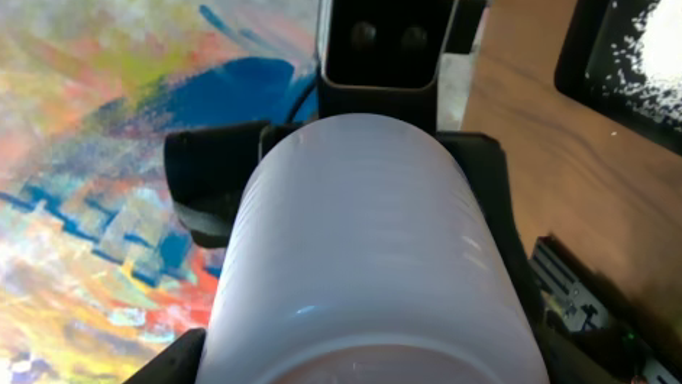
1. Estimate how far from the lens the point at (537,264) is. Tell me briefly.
I'd say 673 mm.
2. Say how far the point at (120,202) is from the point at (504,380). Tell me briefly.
Somewhere around 956 mm.
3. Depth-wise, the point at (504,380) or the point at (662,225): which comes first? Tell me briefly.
Pretty sure it's the point at (504,380).
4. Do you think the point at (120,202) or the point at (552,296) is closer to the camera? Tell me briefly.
The point at (552,296) sits closer.
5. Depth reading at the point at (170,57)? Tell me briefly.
It's about 812 mm away.
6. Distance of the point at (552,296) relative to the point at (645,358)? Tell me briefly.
I'd say 159 mm.
